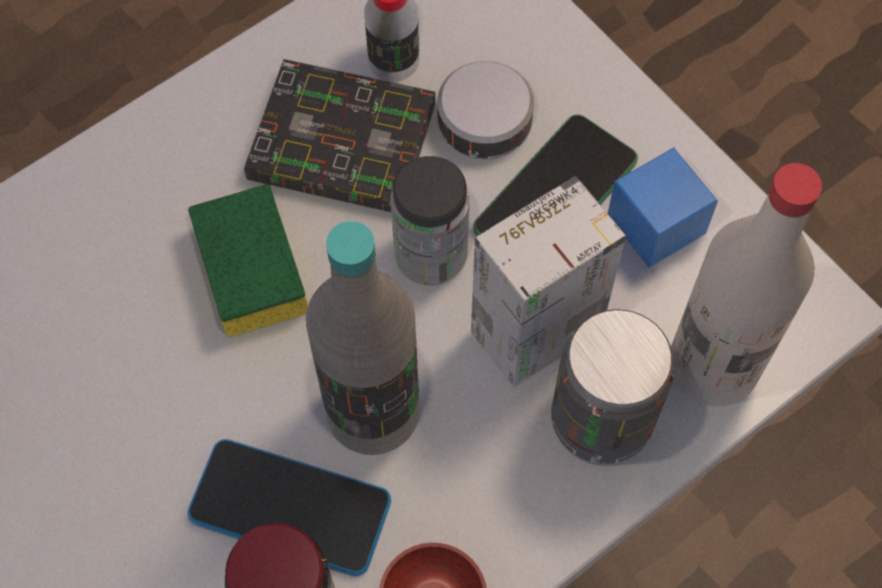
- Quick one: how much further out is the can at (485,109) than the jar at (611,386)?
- 20.9 cm.
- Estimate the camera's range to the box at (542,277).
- 99.6 cm.
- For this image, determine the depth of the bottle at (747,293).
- 96.2 cm.
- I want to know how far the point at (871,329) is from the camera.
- 116.7 cm.
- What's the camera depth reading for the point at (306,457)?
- 112.1 cm.
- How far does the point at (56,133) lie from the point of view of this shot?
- 198.1 cm.
